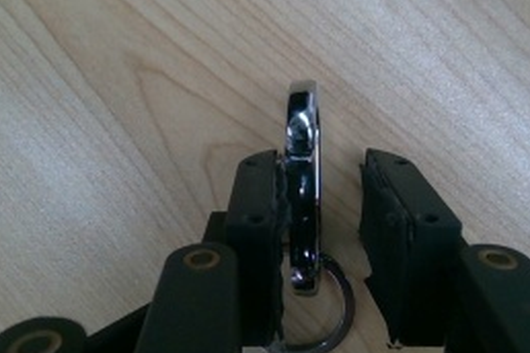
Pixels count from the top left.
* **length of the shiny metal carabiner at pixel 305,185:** 40 mm
